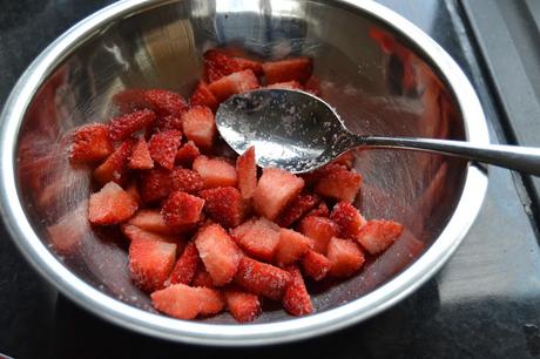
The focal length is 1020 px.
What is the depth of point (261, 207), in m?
0.409
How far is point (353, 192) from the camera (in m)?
0.425
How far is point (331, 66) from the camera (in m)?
0.468
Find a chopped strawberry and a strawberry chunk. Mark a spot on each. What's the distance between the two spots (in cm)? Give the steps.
Chopped strawberry: at (187, 300), depth ≈ 37.4 cm
Strawberry chunk: at (217, 253), depth ≈ 38.4 cm
Difference in the image plane ≈ 2.0 cm
Depth difference = 38.4 − 37.4 = 1.0 cm
Straight-line distance = √(difference in the image plane² + depth difference²) = √(2.0² + 1.0²) = 2.2 cm
